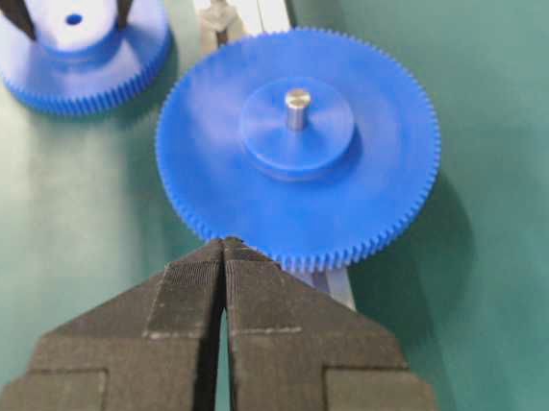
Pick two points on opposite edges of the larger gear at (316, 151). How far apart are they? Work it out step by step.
Real size ≈ 14.9 cm
Opposite edges: (168, 99), (428, 191)
Apparent size = √((428 − 168)² + (191 − 99)²) = 276 px
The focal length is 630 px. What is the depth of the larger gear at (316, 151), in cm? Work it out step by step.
Depth = focal length × real size / apparent size = 630 × 14.9 / 276 = 34.0 cm
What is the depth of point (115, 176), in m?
0.39
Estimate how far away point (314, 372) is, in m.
0.09
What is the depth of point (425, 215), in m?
0.37
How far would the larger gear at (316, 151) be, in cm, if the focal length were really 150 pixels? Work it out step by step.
Depth = focal length × real size / apparent size = 150 × 14.9 / 276 = 8.1 cm
